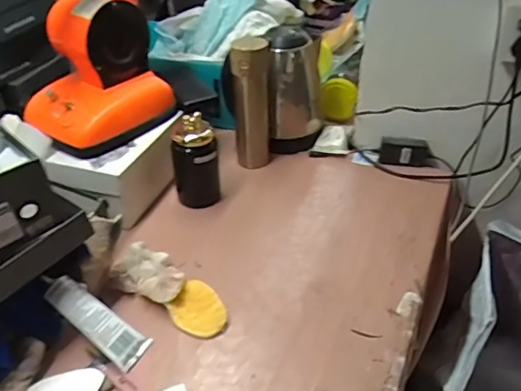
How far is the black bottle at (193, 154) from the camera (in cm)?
82.9
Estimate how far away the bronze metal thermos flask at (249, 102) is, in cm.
90.9
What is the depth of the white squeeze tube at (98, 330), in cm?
62.7
